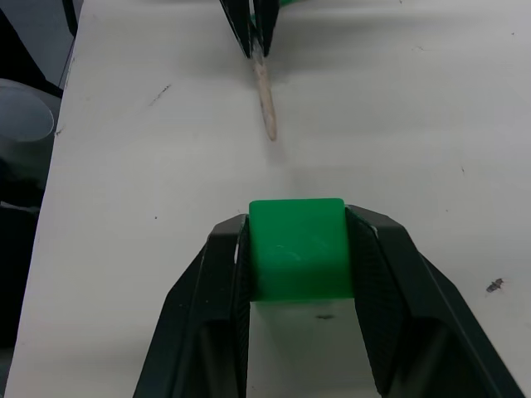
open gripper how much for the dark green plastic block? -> ~2.6cm
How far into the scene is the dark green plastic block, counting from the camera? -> ~8.5cm
